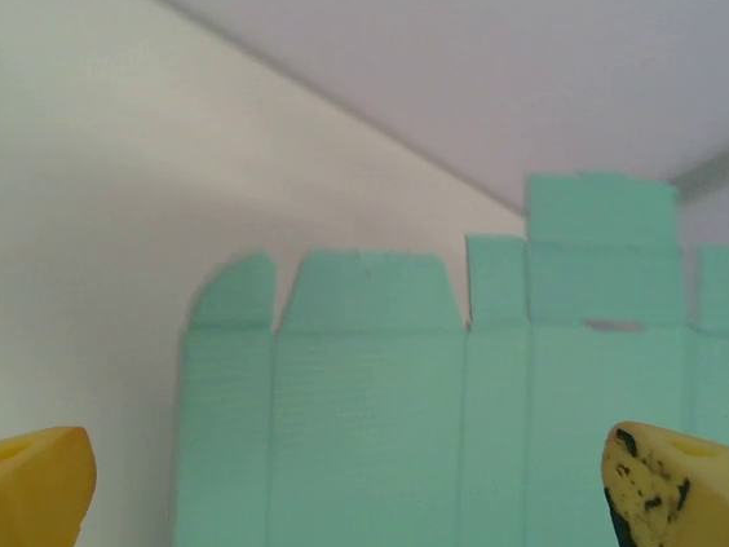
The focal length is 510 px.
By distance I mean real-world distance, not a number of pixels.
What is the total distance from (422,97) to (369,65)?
80 millimetres

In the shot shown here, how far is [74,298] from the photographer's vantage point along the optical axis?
280 mm

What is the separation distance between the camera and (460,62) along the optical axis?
54.9 centimetres

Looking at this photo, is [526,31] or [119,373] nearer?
[119,373]

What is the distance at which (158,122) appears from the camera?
1.239ft

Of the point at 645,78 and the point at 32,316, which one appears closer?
the point at 32,316

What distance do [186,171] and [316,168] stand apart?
0.146 metres

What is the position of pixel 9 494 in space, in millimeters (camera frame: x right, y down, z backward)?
(-52, 32, -71)

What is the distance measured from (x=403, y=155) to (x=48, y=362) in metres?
0.467

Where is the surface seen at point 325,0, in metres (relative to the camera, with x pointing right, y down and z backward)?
(-0.038, -0.259, -0.472)

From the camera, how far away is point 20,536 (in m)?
0.074

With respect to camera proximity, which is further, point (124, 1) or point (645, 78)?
point (645, 78)

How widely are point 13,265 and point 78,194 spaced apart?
2.51 inches

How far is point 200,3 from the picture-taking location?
1.511 ft

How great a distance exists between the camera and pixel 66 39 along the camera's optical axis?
1.150 feet

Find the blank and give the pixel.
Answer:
(423, 419)

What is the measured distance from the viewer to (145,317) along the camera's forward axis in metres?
0.305

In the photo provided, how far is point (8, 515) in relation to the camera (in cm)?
7.1
